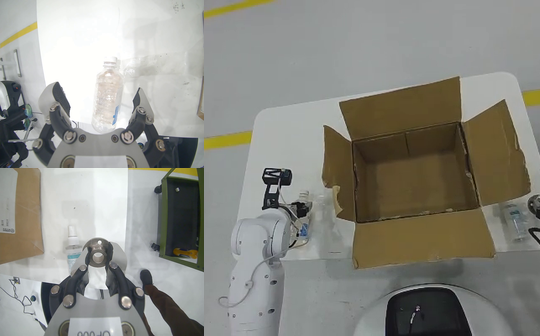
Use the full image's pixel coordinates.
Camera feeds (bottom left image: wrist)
viewer distance to point [159, 246]: 68.2 cm
distance from camera to point [114, 174]: 17.0 cm
point [60, 195] observed depth: 19.6 cm
range point [154, 194] to point [60, 195]: 94.4 cm
point [96, 202] z distance from camera: 18.5 cm
lens-to-point [154, 194] distance: 70.2 cm
